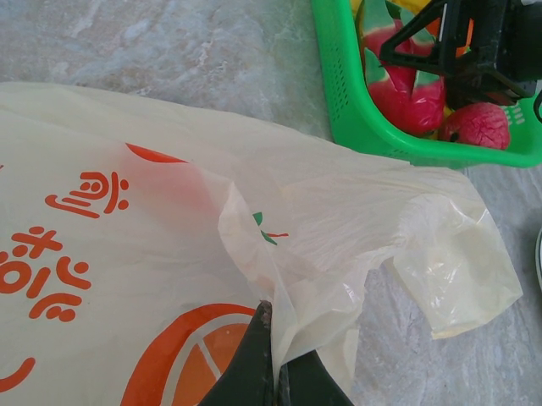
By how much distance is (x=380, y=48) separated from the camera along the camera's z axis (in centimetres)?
31.2

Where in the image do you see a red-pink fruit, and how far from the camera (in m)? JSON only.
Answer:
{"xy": [474, 127], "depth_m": 0.353}

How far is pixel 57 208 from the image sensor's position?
24.0cm

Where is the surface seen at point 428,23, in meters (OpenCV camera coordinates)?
(0.132, -0.151, 0.273)

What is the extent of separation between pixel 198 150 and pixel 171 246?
83mm

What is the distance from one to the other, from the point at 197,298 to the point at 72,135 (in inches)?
6.21

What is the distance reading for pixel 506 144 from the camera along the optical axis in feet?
1.18

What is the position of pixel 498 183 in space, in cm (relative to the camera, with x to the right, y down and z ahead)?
(32.4, -3.1, 46.6)

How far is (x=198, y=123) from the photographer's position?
293 millimetres

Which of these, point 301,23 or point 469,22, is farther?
point 301,23

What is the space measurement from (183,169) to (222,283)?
0.319 feet

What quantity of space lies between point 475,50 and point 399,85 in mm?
82

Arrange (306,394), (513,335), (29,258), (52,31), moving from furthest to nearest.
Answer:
(513,335)
(52,31)
(29,258)
(306,394)

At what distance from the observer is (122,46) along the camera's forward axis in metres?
0.32

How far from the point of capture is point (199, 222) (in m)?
0.27

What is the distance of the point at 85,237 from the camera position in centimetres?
24.3

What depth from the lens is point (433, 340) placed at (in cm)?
34.2

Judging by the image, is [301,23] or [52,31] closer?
[52,31]
